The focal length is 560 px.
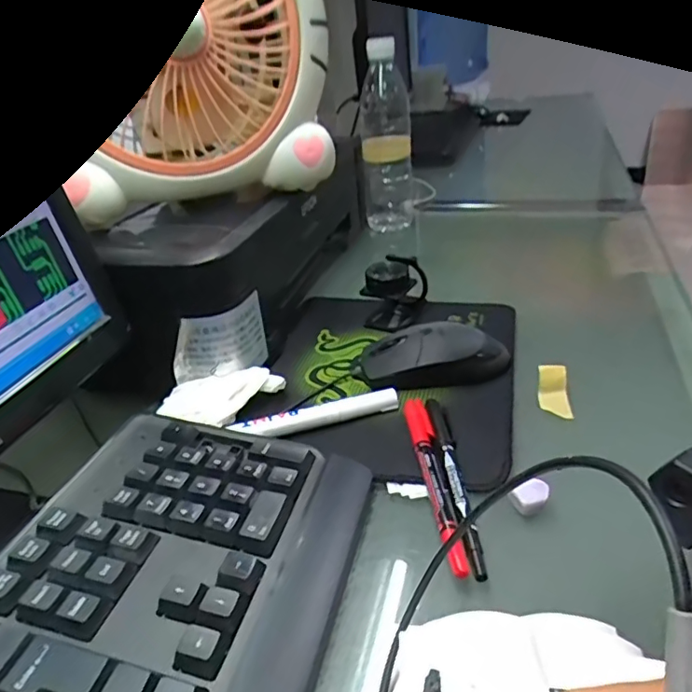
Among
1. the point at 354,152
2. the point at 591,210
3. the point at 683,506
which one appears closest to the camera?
the point at 683,506

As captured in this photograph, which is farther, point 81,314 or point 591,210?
point 591,210

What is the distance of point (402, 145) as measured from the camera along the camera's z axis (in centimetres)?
69.8

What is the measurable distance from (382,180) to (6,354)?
0.522 meters

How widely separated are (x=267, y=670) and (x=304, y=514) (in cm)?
8.2

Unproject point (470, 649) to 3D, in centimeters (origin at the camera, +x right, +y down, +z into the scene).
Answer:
(4.9, 12.0, 22.0)

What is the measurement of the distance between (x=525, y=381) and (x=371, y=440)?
0.424 ft

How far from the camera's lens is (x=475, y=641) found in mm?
222

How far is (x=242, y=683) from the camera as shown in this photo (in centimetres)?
22.7

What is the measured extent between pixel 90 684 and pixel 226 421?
0.668 ft

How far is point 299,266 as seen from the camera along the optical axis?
53.2cm

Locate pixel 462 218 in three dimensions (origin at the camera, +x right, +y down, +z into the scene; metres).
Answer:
(0.194, -0.212, 0.926)

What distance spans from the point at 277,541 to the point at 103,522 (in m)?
0.089

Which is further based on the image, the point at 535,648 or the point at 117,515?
the point at 117,515

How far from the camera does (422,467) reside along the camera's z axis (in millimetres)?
339

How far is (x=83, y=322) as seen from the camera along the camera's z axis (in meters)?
0.360

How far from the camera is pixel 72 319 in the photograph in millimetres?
352

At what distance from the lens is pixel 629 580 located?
0.299 m

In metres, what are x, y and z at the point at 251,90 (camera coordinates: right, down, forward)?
(-0.083, -0.223, 0.485)

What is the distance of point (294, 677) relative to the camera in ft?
0.777

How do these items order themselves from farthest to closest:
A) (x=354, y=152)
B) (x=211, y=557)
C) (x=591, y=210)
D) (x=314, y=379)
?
(x=591, y=210) → (x=354, y=152) → (x=314, y=379) → (x=211, y=557)

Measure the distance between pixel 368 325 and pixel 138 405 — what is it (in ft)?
0.697

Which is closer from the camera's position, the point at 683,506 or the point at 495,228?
the point at 683,506
